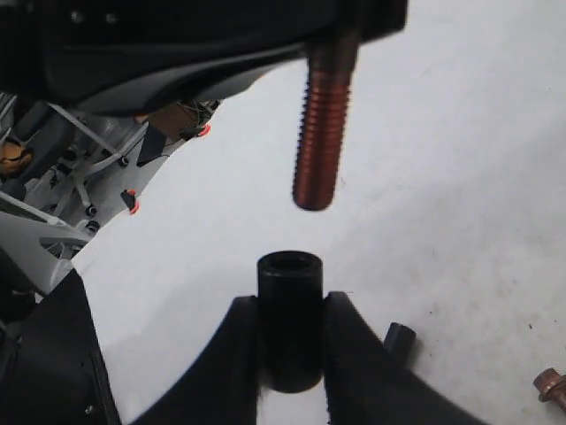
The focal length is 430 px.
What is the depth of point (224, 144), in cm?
56.7
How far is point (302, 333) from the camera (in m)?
0.11
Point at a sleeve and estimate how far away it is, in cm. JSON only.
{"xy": [289, 292], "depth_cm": 10.7}
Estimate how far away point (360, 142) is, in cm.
42.0
